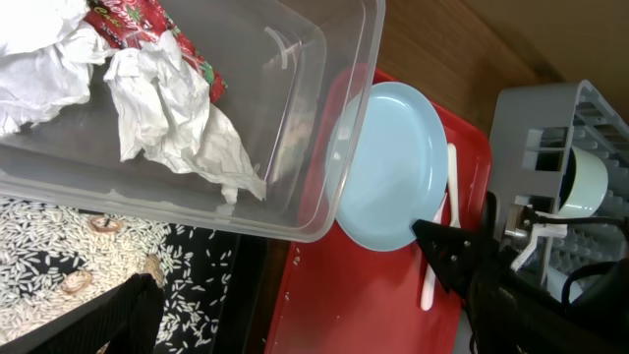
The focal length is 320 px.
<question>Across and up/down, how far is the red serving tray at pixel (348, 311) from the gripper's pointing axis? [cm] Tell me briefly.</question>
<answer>Shift 3.8 cm right and 21.9 cm down.</answer>
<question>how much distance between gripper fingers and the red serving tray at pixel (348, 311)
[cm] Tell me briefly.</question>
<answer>28.9 cm in a straight line.</answer>
